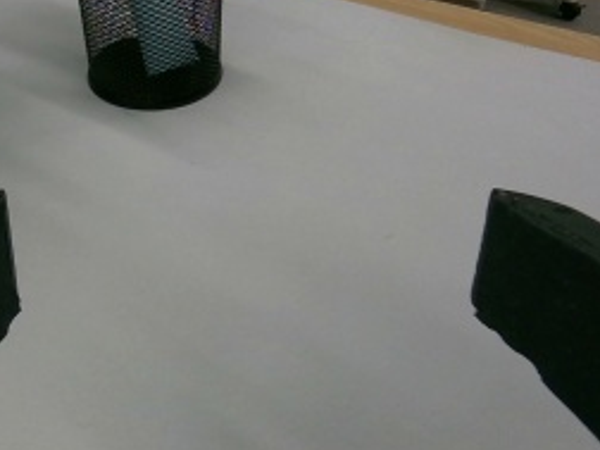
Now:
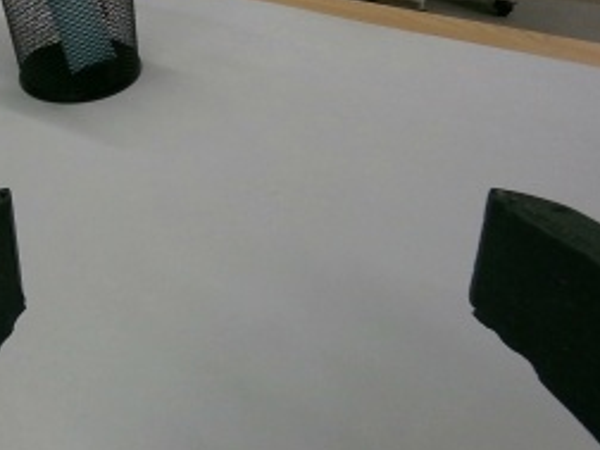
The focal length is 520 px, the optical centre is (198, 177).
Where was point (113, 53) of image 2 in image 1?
[194, 56]
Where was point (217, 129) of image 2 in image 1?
[310, 150]
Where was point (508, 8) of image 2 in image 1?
[575, 11]
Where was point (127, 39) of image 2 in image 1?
[210, 41]
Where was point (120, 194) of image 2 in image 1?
[204, 222]
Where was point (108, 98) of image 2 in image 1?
[187, 106]
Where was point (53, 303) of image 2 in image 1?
[135, 357]
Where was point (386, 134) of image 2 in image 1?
[508, 167]
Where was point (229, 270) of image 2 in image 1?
[339, 329]
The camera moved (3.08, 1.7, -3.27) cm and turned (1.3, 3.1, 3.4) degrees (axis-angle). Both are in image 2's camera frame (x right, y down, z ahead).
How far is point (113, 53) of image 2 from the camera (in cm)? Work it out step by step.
Same point in image 1: (194, 56)
Lens distortion: small
With the camera's turn undone = (194, 56) rotated by (-1.3, -3.1, -3.4) degrees = (159, 69)
Shift in x = 159 - 113 = 46 px
Pixels from centre = 159 - 198 = -39 px
Depth = (focal length * move right - pixels from centre * move ahead) / shift = (520 * 3.08 - (-39) * (-3.27)) / 46 = (1601.6 - 127.53) / 46 = 1474.07 / 46 = 32.0 cm
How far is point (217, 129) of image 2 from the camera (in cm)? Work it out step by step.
Same point in image 1: (310, 150)
Lens distortion: small
With the camera's turn undone = (310, 150) rotated by (-1.3, -3.1, -3.4) degrees = (279, 156)
Shift in x = 279 - 217 = 62 px
Pixels from centre = 279 - 198 = 81 px
Depth = (focal length * move right - pixels from centre * move ahead) / shift = (520 * 3.08 - 81 * (-3.27)) / 62 = (1601.6 - (-264.87)) / 62 = 1866.47 / 62 = 30.1 cm
